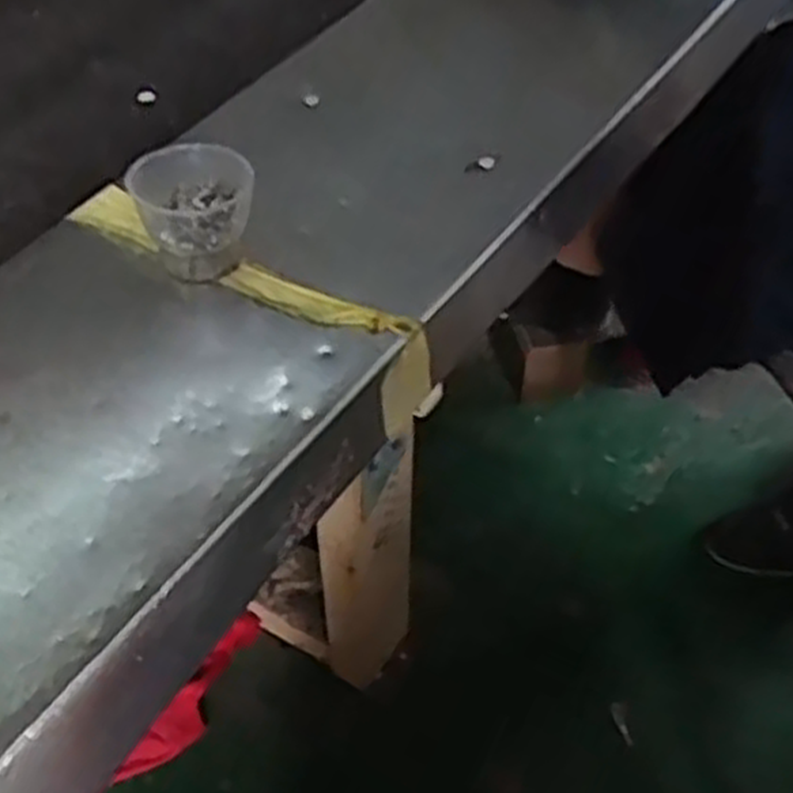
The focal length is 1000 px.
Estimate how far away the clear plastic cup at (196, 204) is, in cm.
52.5
